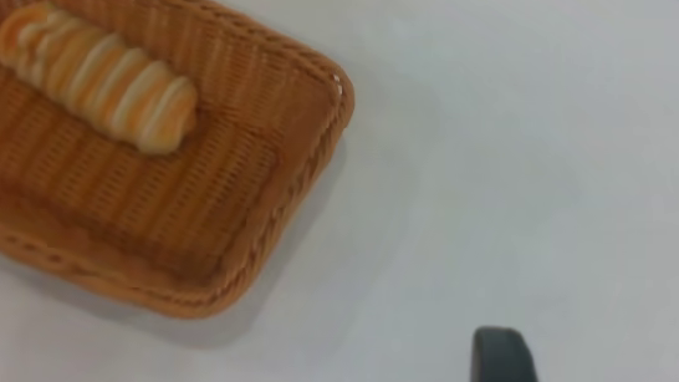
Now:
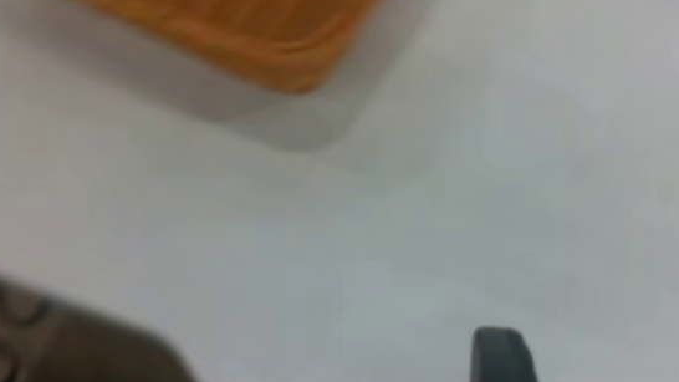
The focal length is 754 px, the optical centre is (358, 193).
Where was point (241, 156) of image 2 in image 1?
[144, 361]
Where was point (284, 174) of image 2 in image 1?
[184, 378]
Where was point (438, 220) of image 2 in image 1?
out of view
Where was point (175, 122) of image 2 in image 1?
[79, 328]
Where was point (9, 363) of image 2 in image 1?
out of view
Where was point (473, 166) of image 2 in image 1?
[359, 360]
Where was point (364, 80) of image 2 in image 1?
[260, 274]
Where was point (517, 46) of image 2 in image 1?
[399, 234]
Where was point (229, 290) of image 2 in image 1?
out of view
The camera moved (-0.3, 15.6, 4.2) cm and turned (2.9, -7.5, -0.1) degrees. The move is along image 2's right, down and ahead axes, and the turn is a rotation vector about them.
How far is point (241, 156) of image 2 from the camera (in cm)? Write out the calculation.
Match in image 1: (144, 361)
Lens distortion: small
Without the rotation = (144, 361) rotated by (-2.9, 7.5, 0.1) degrees = (245, 396)
Parallax in y = 396 - 156 = 240 px
Pixels from centre = 396 - 193 = 203 px
Depth = (focal length · move down - pixels from centre · move ahead) / parallax = (754 · 15.6 - 203 · 4.2) / 240 = (11762.4 - 852.6) / 240 = 10909.8 / 240 = 45.5 cm
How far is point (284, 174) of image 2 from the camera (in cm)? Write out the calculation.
Match in image 1: (184, 378)
Lens distortion: small
Without the rotation = (184, 378) rotated by (-2.9, 7.5, 0.1) degrees = (283, 414)
Parallax in y = 414 - 174 = 240 px
Pixels from centre = 414 - 193 = 221 px
Depth = (focal length · move down - pixels from centre · move ahead) / parallax = (754 · 15.6 - 221 · 4.2) / 240 = (11762.4 - 928.2) / 240 = 10834.2 / 240 = 45.1 cm
